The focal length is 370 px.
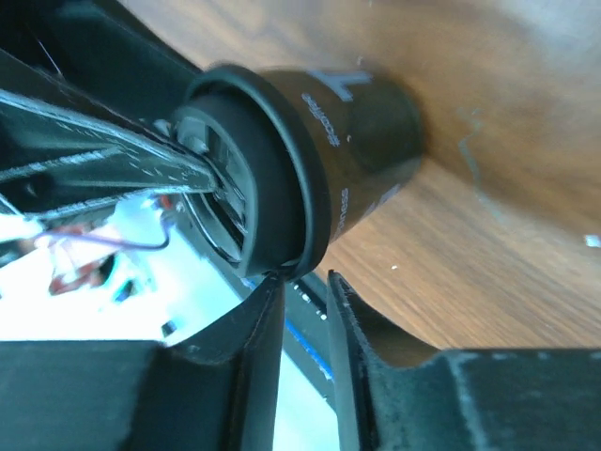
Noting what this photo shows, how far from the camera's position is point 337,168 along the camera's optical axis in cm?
13.0

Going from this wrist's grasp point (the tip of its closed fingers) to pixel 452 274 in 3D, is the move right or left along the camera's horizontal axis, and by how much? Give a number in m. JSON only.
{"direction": "right", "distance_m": 0.083}

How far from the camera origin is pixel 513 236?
17.3cm

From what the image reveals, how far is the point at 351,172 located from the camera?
0.14 m

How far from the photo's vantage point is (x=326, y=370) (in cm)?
36.1

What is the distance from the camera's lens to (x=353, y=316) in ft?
0.31

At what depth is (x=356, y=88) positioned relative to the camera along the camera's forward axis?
15.4cm

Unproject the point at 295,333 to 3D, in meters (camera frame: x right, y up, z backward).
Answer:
(-0.013, -0.105, -0.381)

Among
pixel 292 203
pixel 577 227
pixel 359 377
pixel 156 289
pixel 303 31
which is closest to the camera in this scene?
pixel 359 377

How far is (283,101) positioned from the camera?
0.12m

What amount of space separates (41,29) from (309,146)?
121mm

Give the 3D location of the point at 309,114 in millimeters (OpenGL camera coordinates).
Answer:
(0, 40, -125)

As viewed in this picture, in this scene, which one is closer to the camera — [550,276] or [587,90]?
[587,90]

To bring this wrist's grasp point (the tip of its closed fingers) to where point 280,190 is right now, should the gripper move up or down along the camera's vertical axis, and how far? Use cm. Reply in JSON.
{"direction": "up", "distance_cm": 3.1}

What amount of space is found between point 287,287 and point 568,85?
0.27 meters

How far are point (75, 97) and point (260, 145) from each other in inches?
2.48

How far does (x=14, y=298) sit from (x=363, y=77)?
5.249 feet

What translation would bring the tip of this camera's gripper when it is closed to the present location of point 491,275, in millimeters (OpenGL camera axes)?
(96, -5, -40)

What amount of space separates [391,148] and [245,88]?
7.0cm

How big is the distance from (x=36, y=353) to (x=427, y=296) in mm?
222

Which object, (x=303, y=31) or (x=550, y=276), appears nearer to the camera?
(x=550, y=276)

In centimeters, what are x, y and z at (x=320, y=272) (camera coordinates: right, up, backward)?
(1.1, -3.4, -30.8)

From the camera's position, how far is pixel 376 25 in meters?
0.18

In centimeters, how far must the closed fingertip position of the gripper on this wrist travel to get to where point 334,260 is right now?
13.9

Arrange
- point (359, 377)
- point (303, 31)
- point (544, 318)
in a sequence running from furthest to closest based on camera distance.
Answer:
1. point (303, 31)
2. point (544, 318)
3. point (359, 377)

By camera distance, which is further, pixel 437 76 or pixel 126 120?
pixel 437 76

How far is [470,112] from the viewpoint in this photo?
16.4 centimetres
